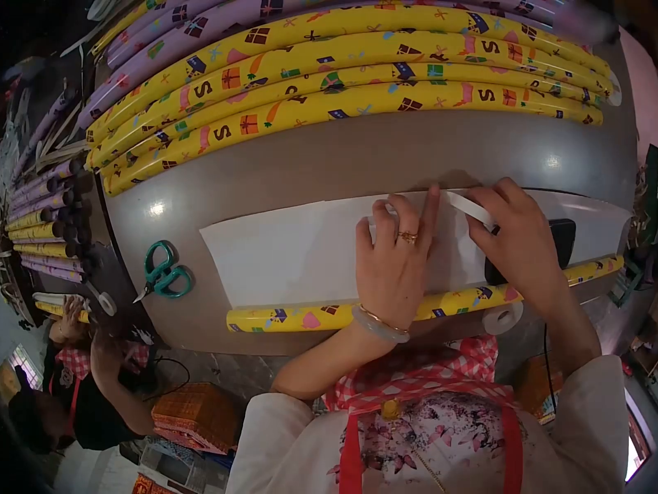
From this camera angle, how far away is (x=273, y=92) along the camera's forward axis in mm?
199

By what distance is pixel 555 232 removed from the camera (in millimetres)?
241

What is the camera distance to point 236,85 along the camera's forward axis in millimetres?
175

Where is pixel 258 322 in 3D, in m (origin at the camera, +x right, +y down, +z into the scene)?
(-0.092, 0.095, 0.305)

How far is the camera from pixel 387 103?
0.196 metres

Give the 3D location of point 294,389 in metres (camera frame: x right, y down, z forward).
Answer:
(-0.046, 0.176, 0.277)

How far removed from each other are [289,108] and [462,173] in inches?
7.65

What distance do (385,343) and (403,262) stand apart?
8.1cm

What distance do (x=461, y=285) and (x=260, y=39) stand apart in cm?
34.6

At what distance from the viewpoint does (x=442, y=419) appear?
201 millimetres

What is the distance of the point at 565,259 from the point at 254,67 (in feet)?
1.487

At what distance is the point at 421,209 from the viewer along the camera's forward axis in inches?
9.48

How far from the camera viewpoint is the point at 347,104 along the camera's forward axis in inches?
7.82

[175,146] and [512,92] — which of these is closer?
[512,92]

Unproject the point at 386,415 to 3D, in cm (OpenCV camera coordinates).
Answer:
(5.0, 15.8, 19.5)

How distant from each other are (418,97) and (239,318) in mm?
324

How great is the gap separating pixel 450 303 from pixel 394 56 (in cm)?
27.1

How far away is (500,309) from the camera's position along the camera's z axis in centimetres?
29.7

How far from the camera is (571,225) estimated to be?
0.767ft
